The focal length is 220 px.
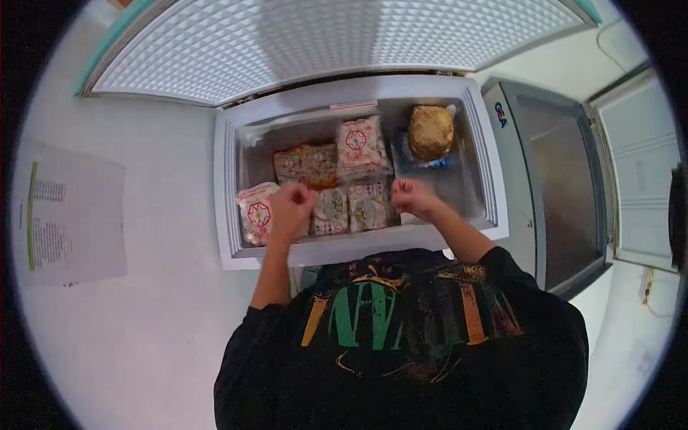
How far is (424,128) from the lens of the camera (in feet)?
2.09

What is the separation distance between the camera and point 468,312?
183 mm

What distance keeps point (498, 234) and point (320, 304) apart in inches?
22.34

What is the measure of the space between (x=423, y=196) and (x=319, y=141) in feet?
2.13

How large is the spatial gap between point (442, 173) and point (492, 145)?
1.416 feet

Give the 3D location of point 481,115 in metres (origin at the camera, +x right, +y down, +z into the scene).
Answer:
(0.409, -0.320, 0.537)

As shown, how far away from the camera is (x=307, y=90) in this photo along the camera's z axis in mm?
601

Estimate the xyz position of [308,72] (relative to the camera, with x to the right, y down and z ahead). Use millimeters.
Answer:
(-109, -395, 493)

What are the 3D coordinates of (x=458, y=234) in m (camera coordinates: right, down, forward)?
(0.193, 0.028, 0.356)

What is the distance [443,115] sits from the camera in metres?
0.62

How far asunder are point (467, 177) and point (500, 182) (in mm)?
144

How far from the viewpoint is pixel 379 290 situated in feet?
0.77

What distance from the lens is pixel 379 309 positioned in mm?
214

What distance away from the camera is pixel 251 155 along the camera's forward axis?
1.00 m

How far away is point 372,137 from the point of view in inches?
28.13

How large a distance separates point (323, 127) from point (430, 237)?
2.126 ft

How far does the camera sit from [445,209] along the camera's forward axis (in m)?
0.37

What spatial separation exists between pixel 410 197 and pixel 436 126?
37.7 centimetres
